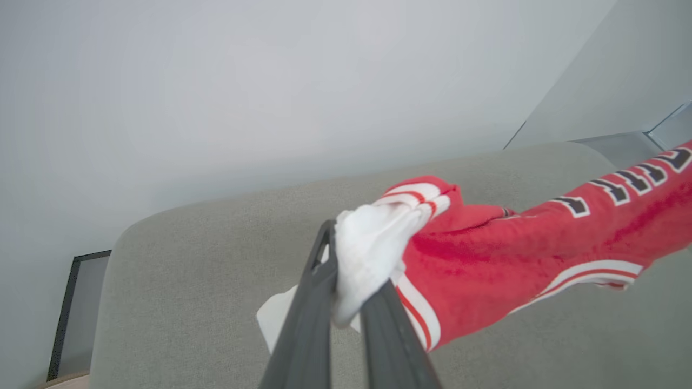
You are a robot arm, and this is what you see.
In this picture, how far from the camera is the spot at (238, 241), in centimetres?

43.7 cm.

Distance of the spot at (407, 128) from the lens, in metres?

0.615 m.

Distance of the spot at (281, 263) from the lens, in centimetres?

41.5 cm.

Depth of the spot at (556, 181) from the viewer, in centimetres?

56.3 cm.

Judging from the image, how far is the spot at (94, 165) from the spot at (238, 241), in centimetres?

30.6 cm.

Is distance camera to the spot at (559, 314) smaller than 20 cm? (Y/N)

N.

